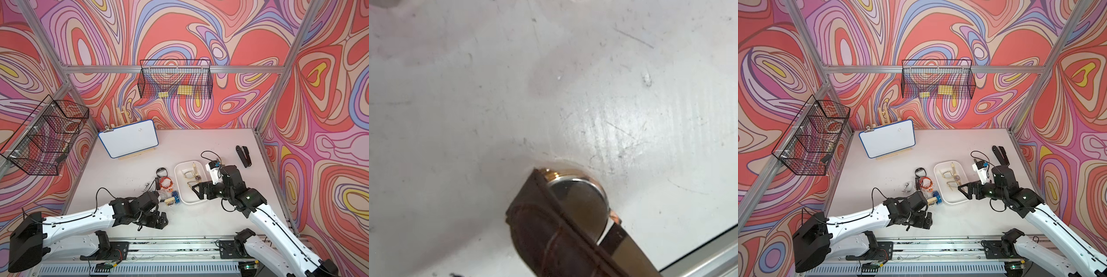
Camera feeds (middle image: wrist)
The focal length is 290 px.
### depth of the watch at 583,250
I'd estimate 3.5 inches.

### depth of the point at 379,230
I'd estimate 4.6 inches.

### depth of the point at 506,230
I'd estimate 5.1 inches.

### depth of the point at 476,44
I'd estimate 4.3 inches.

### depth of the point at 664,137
I'd estimate 5.5 inches.

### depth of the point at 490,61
I'd estimate 4.4 inches.

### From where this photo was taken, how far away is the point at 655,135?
5.4 inches.

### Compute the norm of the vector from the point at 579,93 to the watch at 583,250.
Estimated: 2.4 inches.

